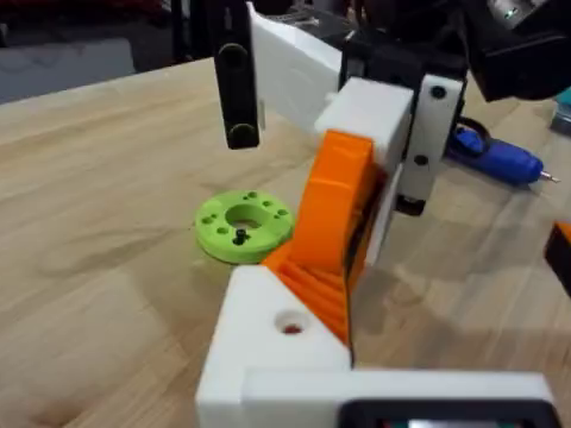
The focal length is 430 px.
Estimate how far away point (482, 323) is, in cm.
37.4
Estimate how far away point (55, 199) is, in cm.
40.2
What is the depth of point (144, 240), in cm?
38.0
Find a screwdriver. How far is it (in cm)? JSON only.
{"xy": [516, 171], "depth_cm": 55.6}
